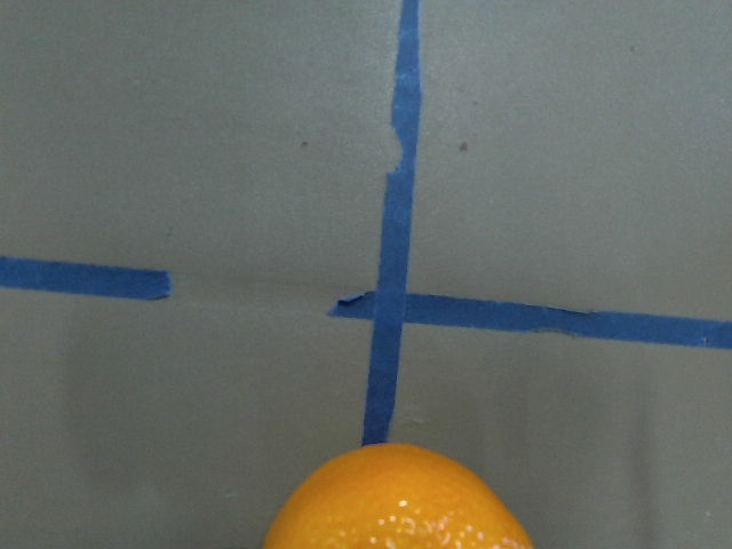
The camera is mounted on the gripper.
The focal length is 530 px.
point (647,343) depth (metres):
0.184
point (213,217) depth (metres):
0.175
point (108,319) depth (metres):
0.170
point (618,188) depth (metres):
0.188
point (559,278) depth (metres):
0.183
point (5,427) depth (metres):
0.165
